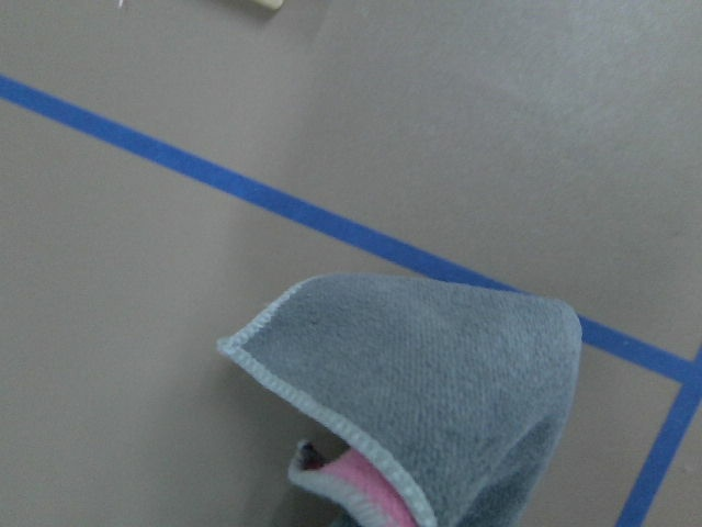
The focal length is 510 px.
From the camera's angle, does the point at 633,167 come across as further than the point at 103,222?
No

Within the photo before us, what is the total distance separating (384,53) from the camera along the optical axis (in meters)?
0.222

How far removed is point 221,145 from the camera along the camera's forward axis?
0.230 meters

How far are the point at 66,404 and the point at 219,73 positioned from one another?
0.559ft

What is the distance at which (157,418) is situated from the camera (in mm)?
235

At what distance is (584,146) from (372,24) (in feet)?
0.346

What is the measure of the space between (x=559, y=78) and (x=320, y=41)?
0.343 ft

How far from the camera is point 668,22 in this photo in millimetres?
212

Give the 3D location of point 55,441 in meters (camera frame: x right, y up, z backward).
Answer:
(-0.141, -0.085, -0.240)

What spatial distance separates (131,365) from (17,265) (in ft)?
0.239

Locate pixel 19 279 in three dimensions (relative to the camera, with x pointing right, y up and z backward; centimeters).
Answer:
(-15.8, -0.8, -24.0)

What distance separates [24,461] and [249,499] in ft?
0.363

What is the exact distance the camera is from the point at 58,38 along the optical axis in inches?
9.25

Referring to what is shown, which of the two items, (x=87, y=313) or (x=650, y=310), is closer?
(x=650, y=310)

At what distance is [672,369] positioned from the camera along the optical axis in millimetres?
216

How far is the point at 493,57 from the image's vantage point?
0.218 meters

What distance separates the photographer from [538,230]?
0.718 feet

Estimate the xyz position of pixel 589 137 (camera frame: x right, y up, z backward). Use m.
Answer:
(0.101, 0.053, -0.216)

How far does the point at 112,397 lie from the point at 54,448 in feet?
0.127

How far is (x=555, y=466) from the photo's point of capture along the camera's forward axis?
22.1 centimetres

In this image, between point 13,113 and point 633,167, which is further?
point 13,113
